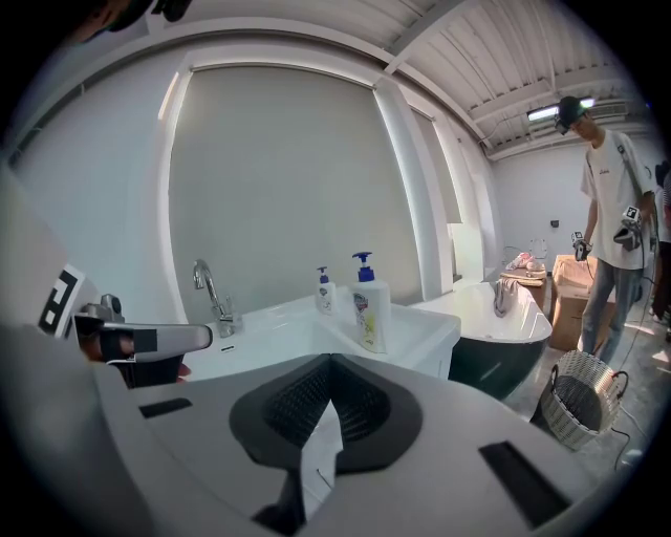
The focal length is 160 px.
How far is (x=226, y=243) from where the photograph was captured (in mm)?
641

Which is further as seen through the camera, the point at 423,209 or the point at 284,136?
the point at 423,209

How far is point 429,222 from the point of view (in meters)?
1.093

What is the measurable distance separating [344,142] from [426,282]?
1236mm

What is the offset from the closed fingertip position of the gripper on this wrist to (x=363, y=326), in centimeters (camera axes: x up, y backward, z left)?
(-6.1, -20.1, -6.3)

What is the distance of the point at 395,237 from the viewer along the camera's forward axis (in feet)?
3.632

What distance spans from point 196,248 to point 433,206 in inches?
59.34

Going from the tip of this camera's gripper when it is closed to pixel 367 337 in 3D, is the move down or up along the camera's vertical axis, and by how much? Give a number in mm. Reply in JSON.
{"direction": "down", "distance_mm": 82}

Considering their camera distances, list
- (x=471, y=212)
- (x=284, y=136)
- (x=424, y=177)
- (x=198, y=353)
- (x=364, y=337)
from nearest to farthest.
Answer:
(x=364, y=337)
(x=198, y=353)
(x=284, y=136)
(x=424, y=177)
(x=471, y=212)

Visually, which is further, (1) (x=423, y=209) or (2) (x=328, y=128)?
(1) (x=423, y=209)

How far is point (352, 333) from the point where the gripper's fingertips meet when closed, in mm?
320

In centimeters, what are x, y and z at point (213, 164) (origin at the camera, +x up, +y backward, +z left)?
(52.8, -58.2, 60.7)

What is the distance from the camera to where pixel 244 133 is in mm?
634

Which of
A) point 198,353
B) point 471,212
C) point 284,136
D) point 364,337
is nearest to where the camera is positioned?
point 364,337

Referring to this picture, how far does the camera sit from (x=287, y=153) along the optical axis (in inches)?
29.48

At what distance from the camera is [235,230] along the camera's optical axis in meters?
0.656

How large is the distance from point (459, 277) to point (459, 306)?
131.9cm

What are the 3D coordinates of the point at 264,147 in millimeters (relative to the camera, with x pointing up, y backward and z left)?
(667, -690, 385)

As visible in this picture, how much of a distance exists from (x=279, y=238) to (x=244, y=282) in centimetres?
26.9

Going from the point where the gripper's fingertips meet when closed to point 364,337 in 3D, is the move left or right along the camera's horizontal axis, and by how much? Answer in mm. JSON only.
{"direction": "right", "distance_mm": 66}

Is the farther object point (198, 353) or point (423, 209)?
point (423, 209)

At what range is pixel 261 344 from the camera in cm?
46.8

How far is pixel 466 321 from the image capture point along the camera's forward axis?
23.65 inches

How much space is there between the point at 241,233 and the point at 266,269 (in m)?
0.208

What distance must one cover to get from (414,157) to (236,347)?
5.233 feet

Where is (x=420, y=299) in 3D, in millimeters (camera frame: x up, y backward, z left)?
(-250, -1257, -732)

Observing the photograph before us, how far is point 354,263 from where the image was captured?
0.950 meters
